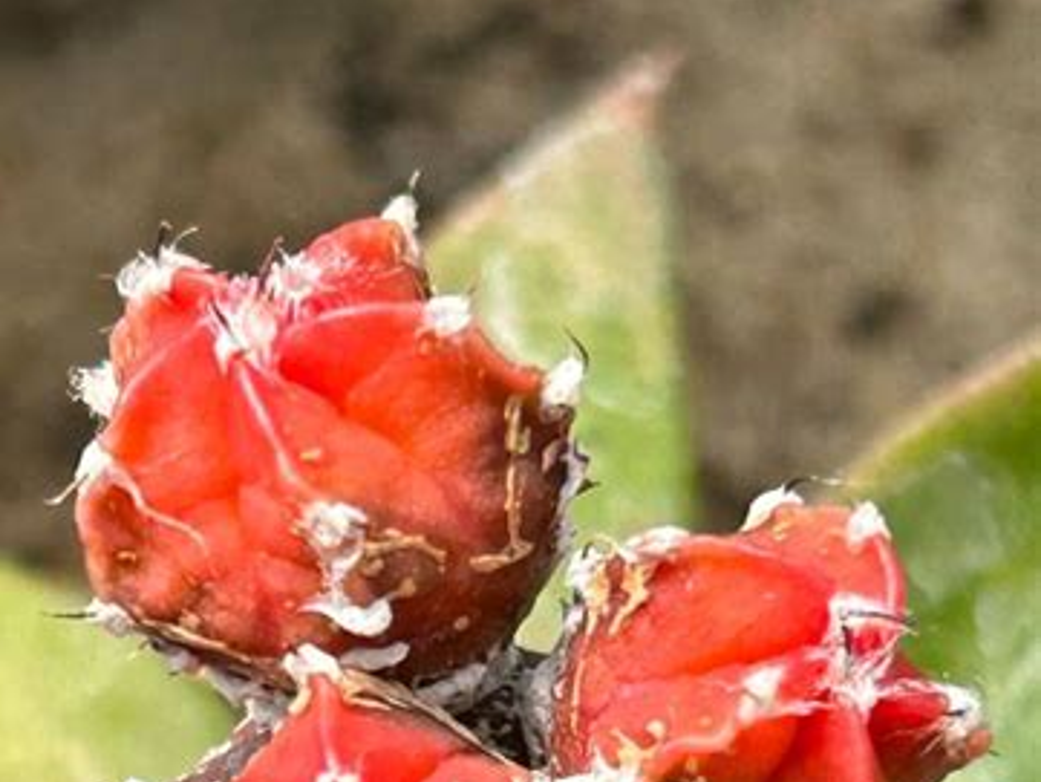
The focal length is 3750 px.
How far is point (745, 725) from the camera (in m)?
0.147
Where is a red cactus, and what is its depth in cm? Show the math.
Position in the image: (321, 463)
Edge pixels: (85, 393), (557, 515)
Span in pixels = sqrt((557 - 85)^2 + (515 - 393)^2) = 488 px
True span ≈ 2.0 cm
Depth = focal length * true span / span in pixels = 3750 * 2.0 / 488 = 15.4 cm
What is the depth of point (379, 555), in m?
0.151
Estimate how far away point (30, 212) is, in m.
0.327
